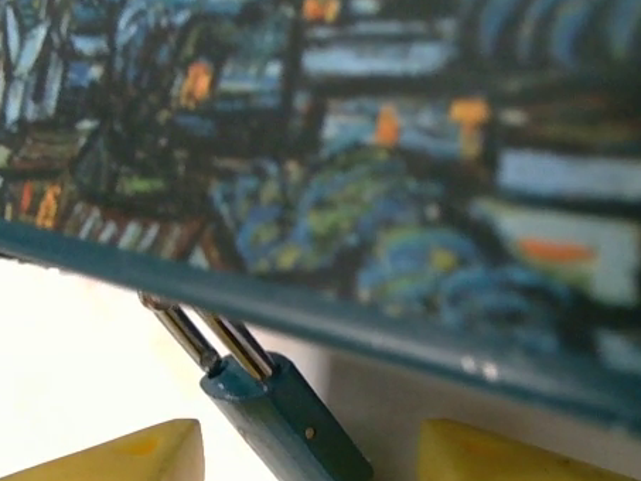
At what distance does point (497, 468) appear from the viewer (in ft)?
0.239

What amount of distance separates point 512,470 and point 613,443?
0.025 meters

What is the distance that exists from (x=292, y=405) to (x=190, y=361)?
54 millimetres

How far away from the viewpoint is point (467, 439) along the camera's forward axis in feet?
0.268

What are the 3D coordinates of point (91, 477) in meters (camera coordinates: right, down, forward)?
(-0.030, 0.031, 0.071)

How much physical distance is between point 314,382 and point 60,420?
0.285 ft

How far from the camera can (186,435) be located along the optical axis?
84 millimetres

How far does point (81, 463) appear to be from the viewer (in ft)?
0.244

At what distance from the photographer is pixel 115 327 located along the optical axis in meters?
0.150

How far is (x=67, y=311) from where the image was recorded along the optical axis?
0.533 feet

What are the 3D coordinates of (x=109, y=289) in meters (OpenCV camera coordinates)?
(-0.059, 0.014, 0.154)

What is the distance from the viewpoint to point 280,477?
0.315 feet

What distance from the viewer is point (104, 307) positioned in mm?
154

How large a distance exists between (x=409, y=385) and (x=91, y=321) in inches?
3.80

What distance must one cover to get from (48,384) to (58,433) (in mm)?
15

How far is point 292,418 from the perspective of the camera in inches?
3.44

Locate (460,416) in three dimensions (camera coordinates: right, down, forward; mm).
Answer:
(25, 31, 99)
